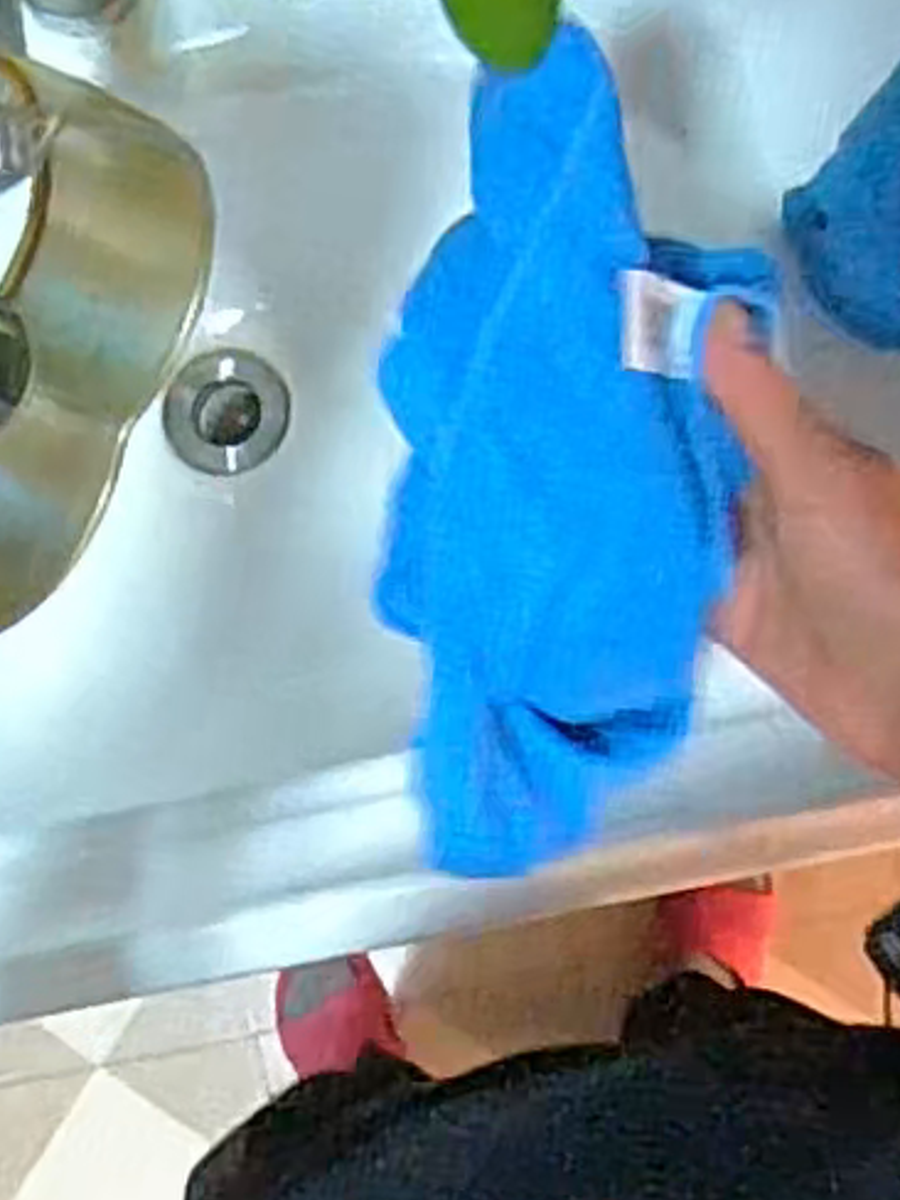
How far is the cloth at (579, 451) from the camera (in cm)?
42.5
